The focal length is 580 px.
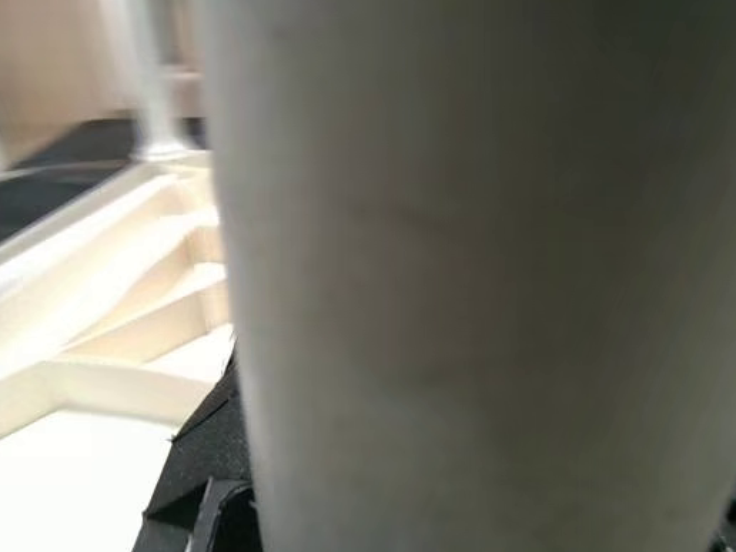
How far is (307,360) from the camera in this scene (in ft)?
0.192

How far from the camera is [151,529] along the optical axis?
0.064 m

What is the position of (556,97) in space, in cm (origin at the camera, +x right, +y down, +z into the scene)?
(1.4, -1.4, 4.4)

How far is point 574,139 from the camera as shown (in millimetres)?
45

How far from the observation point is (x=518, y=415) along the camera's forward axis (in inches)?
2.07

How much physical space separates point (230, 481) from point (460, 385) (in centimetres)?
3.0

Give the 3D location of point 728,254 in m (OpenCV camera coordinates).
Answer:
(0.030, -0.002, 0.048)

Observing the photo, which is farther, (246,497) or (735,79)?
(246,497)

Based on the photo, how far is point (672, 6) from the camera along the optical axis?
0.041 meters

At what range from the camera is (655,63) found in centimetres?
4.3

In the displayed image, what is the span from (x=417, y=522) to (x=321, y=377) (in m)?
0.018

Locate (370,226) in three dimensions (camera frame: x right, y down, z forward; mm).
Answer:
(0, -4, 50)

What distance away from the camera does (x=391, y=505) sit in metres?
0.060

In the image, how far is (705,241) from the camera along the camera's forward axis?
48mm

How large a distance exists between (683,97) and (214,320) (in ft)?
1.059

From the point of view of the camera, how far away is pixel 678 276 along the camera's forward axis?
0.159 ft

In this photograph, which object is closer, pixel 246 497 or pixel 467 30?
pixel 467 30

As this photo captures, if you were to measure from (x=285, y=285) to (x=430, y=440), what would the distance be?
0.020 metres
